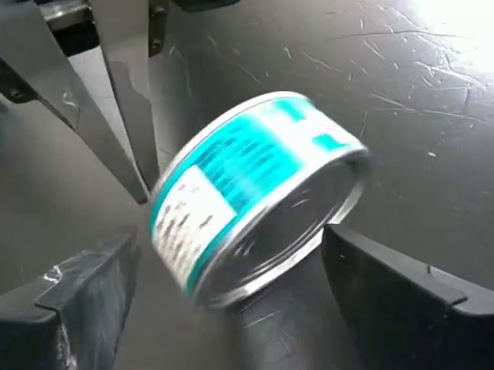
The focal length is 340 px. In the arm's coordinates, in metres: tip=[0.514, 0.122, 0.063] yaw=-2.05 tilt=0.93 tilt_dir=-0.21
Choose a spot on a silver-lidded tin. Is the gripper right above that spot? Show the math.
Silver-lidded tin: pixel (262, 181)
Going straight down, the gripper lands at: (238, 240)
Error right in the picture ≈ 0.012 m
Error up in the picture ≈ 0.012 m
Picture right, in the arm's axes = (cos(yaw), sin(yaw)) = (cos(-2.05), sin(-2.05)) = (-0.461, -0.887)
Picture up, in the arm's axes = (-sin(yaw), cos(yaw)) = (0.887, -0.461)
Move = error right × picture right + error up × picture up = 0.012 × (-0.461, -0.887) + 0.012 × (0.887, -0.461) = (0.005, -0.016) m
Target = tip + move = (0.514, 0.122) + (0.005, -0.016) = (0.519, 0.106) m
Distance to move = √(0.005² + (-0.016)²) = 0.017 m
Lined up (within 0.02 m)? 0.017 < 0.02, so yes
